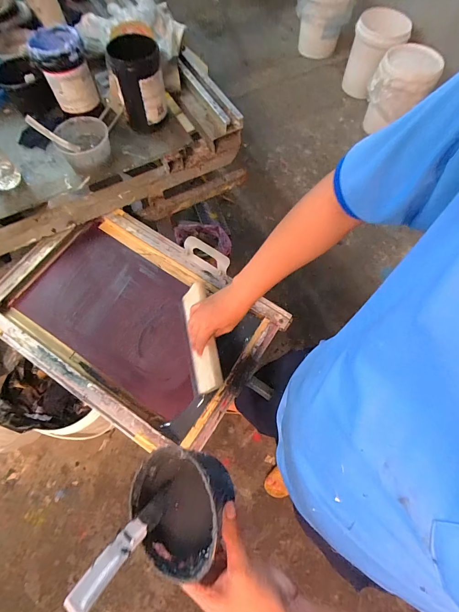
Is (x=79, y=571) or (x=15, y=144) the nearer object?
(x=15, y=144)

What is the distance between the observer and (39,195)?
68.1 centimetres

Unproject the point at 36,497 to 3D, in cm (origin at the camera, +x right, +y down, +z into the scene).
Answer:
(-68.6, 68.1, 112.5)

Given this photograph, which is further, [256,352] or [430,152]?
[256,352]

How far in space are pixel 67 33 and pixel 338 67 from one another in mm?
2052

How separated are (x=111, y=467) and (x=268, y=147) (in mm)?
1741

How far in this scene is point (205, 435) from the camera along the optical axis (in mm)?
623

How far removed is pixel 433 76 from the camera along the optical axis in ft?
5.127

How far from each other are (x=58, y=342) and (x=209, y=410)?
0.361m

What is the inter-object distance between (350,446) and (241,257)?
136.8cm

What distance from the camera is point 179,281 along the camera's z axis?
0.754m

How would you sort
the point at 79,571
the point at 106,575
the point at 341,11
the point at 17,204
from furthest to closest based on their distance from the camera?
the point at 341,11
the point at 79,571
the point at 17,204
the point at 106,575

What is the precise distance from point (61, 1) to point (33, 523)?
5.197 ft

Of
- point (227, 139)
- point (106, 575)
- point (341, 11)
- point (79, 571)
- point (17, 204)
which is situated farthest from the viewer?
point (341, 11)

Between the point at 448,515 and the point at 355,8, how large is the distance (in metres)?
2.515

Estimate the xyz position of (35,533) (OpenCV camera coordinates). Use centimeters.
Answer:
(-66.0, 77.3, 107.9)

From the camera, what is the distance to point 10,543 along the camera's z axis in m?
1.062

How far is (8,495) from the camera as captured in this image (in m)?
1.119

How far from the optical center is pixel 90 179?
2.292ft

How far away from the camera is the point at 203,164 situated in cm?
79.1

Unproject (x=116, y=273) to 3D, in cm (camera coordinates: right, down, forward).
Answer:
(-26.8, -7.6, 75.2)

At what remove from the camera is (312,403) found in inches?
13.34
